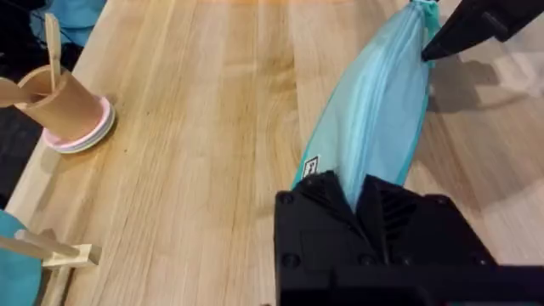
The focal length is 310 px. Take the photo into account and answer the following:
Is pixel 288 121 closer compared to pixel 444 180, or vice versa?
pixel 444 180

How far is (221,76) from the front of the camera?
1.247 ft

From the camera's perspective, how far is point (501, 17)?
206 millimetres

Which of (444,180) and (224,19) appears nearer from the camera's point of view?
(444,180)

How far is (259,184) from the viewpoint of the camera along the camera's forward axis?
11.39 inches

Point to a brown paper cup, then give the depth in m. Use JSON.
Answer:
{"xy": [69, 105], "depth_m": 0.313}

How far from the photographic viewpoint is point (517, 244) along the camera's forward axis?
0.226m

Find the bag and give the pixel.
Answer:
[374, 111]

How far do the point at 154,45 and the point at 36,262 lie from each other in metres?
0.307

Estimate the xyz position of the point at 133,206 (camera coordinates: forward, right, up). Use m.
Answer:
(0.299, -0.132, -0.048)

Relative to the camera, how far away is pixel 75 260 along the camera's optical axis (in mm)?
262

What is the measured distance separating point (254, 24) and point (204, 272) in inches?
12.98

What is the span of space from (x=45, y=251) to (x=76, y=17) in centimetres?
183.4

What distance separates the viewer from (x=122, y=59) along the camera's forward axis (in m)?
0.435

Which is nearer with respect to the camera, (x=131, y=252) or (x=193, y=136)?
(x=131, y=252)

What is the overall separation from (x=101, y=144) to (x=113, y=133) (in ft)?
0.061

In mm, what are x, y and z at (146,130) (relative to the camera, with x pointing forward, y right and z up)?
(352, -140, 29)

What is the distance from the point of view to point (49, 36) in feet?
0.952

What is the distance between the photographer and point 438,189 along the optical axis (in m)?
0.258
